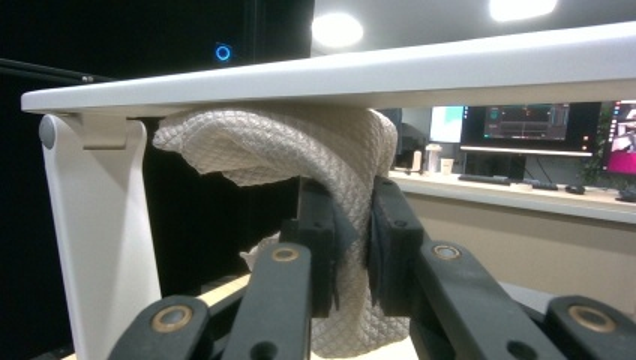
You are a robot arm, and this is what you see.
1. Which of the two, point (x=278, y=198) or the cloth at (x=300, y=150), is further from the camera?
I think point (x=278, y=198).
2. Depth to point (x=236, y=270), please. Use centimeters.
Somewhere near 161.1 centimeters.
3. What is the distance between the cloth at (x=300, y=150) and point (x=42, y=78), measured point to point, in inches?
About 50.2 inches.
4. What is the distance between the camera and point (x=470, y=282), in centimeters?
About 6.1 centimeters from the camera.
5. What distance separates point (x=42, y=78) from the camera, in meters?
It's roughly 0.998 meters from the lens.
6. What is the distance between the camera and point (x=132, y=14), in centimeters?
116.7 centimeters or so.
